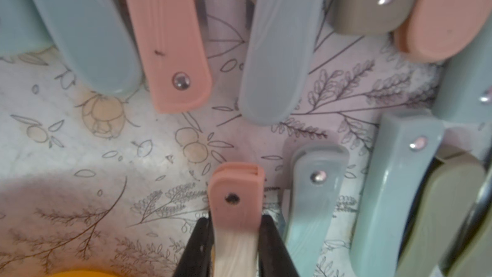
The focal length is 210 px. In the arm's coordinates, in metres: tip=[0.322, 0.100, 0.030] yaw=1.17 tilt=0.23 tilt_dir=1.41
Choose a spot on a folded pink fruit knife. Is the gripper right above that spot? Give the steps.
Folded pink fruit knife: pixel (235, 199)
Where the gripper would land: (234, 233)
Gap right in the picture ≈ 0.000 m
Gap up in the picture ≈ 0.021 m
Picture right, in the arm's axes = (cos(yaw), sin(yaw)) = (cos(1.17), sin(1.17)) = (0.390, 0.921)
Picture up, in the arm's axes = (-sin(yaw), cos(yaw)) = (-0.921, 0.390)
Move = gap right × picture right + gap up × picture up = 0.000 × (0.390, 0.921) + 0.021 × (-0.921, 0.390) = (-0.019, 0.008) m
New position = tip + move = (0.322, 0.100) + (-0.019, 0.008) = (0.303, 0.108) m
Length of the move = √((-0.019)² + 0.008²) = 0.021 m
Lined up (within 0.02 m)? 0.021 ≥ 0.02, so no
